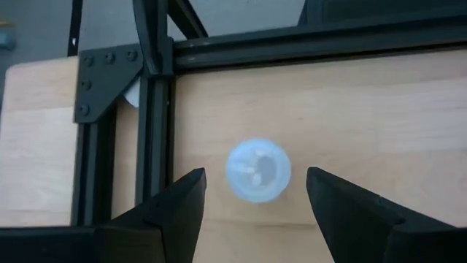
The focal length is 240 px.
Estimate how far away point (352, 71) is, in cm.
16.7
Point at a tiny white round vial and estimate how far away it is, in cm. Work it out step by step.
Position in the image: (257, 169)
Edge pixels: (226, 170), (290, 170)
Span in the image = 290 - 226 = 64 px
True span ≈ 3.4 cm
Distance = focal length * true span / span in the image = 240 * 3.4 / 64 = 12.8 cm
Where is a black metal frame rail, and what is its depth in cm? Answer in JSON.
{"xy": [157, 109], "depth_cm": 18.0}
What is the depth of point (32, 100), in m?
0.231
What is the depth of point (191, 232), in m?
0.084
